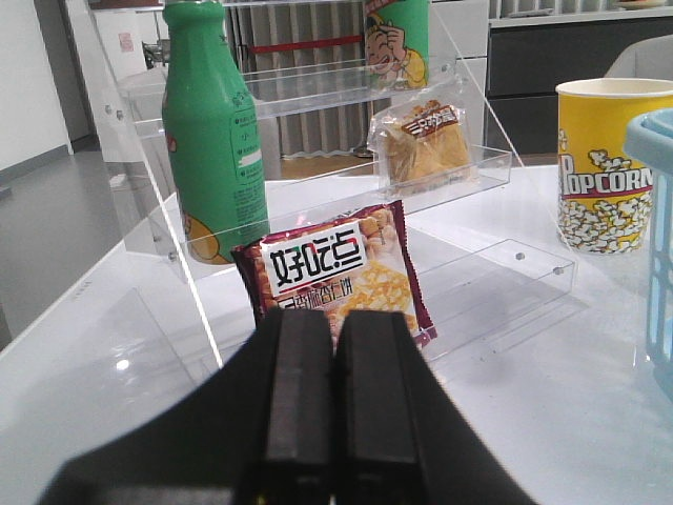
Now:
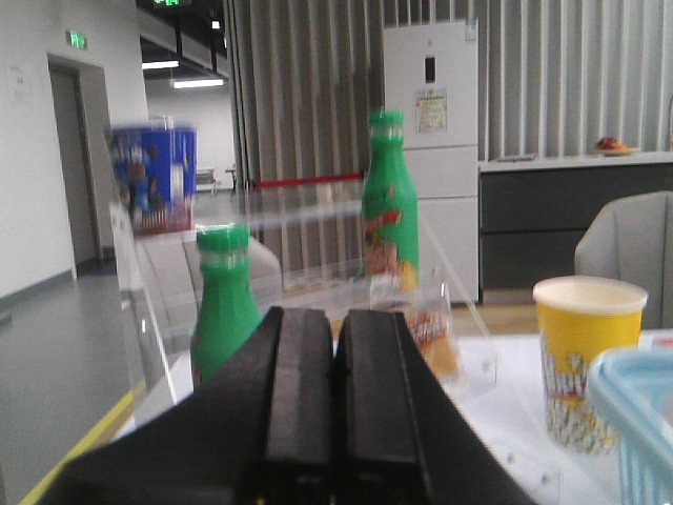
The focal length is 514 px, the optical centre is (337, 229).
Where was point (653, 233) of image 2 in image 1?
out of view
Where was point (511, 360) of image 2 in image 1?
[521, 186]
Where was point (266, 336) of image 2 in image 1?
on the gripper
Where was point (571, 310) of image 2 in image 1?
[599, 98]
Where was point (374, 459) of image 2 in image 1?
on the gripper
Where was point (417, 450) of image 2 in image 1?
on the gripper
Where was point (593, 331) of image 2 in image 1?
[622, 121]
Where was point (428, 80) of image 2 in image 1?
out of view
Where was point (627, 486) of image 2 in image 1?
[657, 248]
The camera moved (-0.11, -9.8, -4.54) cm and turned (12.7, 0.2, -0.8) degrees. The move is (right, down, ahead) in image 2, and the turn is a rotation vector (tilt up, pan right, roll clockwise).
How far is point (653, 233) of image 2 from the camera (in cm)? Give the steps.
Match in image 1: out of view, so can't triangulate
Depth ≈ 152.9 cm
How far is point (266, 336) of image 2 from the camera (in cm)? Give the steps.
Match in image 1: it moves with the camera, so can't triangulate
Depth ≈ 9.9 cm
